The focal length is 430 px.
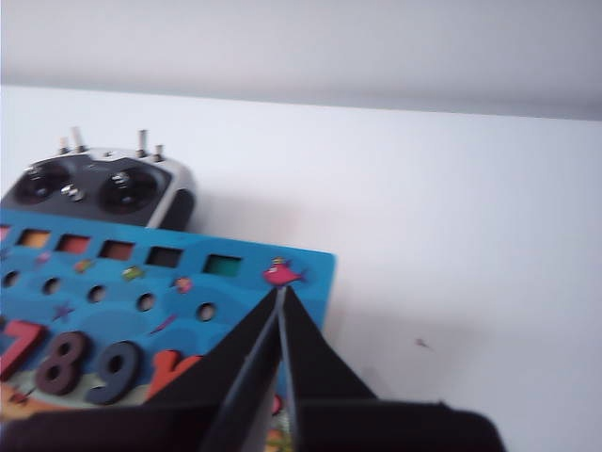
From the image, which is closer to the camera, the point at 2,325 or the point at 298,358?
the point at 298,358

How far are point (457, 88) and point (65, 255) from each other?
41.1cm

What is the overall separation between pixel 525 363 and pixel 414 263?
0.10m

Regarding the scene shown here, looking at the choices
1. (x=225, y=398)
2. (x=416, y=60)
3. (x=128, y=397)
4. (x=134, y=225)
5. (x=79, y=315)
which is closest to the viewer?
(x=225, y=398)

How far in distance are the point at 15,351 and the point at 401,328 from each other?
0.27 m

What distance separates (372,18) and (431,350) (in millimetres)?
325

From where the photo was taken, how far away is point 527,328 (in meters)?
0.29

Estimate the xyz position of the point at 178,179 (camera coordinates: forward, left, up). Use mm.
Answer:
(363, 109, 38)

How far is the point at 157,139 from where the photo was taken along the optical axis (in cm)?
48.3

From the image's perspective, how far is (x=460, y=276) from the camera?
32.6cm

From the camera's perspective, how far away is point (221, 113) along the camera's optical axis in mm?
510

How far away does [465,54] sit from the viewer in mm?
435

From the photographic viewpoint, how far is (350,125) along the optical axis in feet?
1.54

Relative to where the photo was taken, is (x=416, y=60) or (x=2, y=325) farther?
(x=416, y=60)

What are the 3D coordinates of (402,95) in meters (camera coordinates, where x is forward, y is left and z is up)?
(0.487, -0.109, 0.146)

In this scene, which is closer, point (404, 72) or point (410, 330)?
point (410, 330)

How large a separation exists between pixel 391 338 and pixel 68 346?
0.22m

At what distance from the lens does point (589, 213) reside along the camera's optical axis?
0.36 metres

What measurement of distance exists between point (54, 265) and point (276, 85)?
31.7 cm

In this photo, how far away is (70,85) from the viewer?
1.984 feet

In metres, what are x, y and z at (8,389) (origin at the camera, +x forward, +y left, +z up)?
(0.291, 0.203, -0.112)

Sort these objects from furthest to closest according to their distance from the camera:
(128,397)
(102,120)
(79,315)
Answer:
(102,120) > (79,315) > (128,397)

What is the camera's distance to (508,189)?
0.38 meters
